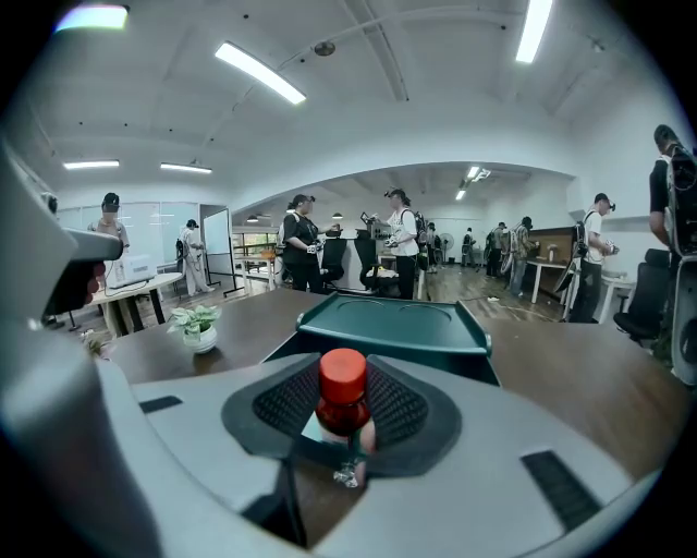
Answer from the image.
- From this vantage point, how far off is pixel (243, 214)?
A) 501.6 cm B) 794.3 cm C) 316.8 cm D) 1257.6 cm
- A
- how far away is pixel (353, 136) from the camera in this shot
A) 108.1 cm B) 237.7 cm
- B
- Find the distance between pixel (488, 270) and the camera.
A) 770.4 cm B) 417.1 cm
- B
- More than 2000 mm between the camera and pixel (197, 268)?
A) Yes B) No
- A
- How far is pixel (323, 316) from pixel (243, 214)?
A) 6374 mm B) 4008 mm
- A
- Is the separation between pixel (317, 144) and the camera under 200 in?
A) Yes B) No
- A
